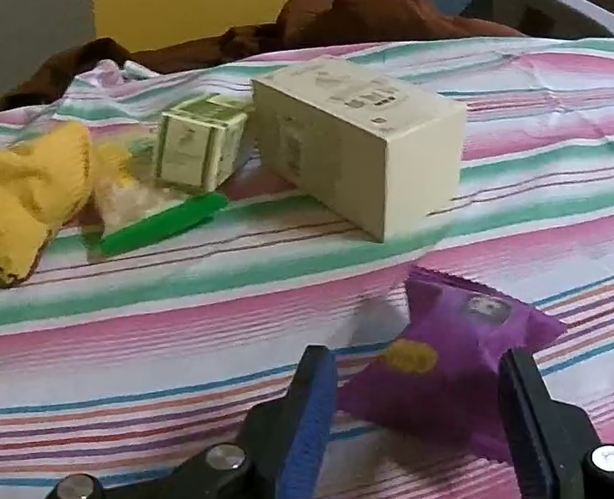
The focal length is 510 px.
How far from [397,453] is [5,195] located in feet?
0.601

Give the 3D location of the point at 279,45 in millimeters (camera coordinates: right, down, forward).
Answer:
(-44, -260, 628)

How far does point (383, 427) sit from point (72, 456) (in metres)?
0.099

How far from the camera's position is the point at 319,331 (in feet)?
0.589

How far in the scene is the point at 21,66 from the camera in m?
0.855

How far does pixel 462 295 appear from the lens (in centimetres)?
14.6

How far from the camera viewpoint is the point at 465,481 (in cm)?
12.6

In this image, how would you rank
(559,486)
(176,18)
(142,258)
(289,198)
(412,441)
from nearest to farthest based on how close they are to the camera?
1. (559,486)
2. (412,441)
3. (142,258)
4. (289,198)
5. (176,18)

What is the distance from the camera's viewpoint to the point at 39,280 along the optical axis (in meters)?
0.212

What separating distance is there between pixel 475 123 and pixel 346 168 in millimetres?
117

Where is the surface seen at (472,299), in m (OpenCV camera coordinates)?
(0.048, 0.015, 0.144)

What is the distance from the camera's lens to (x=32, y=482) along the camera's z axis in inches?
5.26

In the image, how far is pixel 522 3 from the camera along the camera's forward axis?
725 mm

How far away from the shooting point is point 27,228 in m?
0.199

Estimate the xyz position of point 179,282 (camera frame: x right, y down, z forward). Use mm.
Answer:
(-52, 14, 206)

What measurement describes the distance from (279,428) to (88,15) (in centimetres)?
95.2

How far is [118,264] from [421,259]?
5.16 inches

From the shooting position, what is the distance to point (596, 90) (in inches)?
12.40

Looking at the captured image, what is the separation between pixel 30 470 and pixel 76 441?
0.020m

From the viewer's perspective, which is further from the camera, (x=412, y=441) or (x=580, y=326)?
(x=580, y=326)

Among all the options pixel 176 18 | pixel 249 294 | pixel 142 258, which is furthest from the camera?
pixel 176 18

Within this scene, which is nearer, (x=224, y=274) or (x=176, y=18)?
(x=224, y=274)

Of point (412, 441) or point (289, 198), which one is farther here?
point (289, 198)
